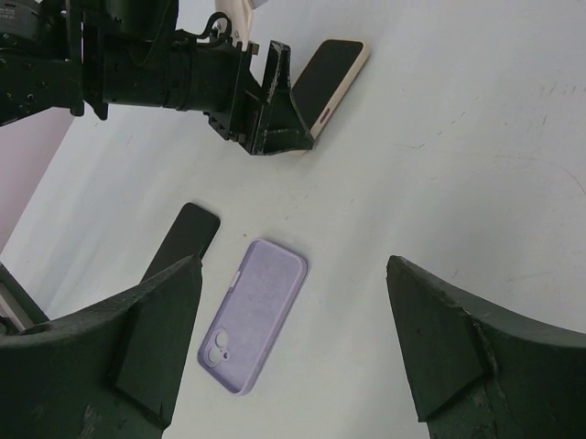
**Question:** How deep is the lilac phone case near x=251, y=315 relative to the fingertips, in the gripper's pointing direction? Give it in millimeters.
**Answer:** approx. 80 millimeters

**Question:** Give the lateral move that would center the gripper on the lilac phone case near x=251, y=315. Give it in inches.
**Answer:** left: 1.8 inches

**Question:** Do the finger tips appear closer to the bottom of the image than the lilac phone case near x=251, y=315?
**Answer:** no

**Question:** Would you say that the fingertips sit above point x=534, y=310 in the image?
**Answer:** yes

